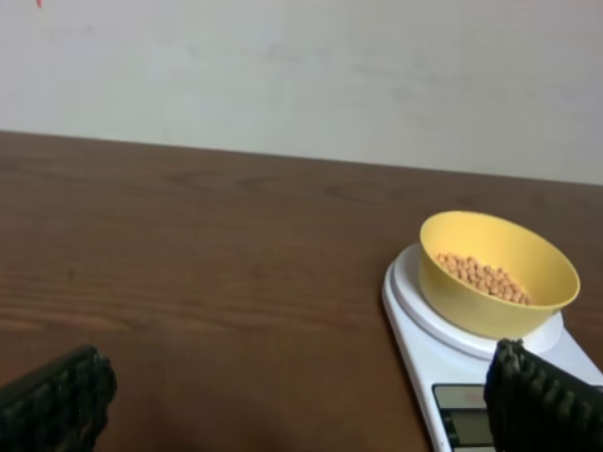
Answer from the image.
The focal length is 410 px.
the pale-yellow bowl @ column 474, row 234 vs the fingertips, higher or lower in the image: Higher.
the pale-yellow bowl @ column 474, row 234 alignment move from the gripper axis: Right: 15.2 centimeters, down: 9.5 centimeters.
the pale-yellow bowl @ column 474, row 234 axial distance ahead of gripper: 25.5 centimeters.
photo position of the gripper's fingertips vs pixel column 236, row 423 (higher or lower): Higher.
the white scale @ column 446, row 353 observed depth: 29.7 centimeters.
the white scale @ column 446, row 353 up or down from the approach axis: Down.
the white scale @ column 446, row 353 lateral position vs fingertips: Right: 10.4 centimeters.
